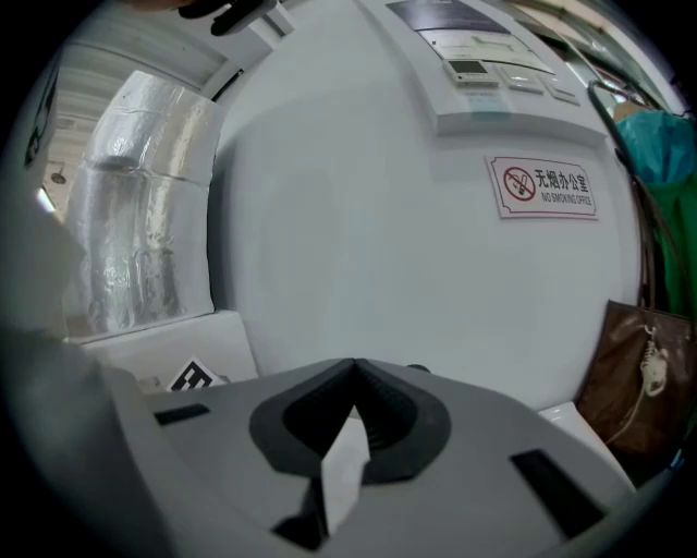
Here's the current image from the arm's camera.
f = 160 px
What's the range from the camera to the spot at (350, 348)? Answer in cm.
About 30.6 centimeters.

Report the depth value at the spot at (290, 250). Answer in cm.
About 34.6 centimeters.

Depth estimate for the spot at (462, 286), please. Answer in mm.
About 232 millimeters.

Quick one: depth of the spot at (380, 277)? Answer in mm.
About 280 millimeters.

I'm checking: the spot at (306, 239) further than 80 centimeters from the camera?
No.

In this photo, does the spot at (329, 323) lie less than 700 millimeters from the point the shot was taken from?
Yes.

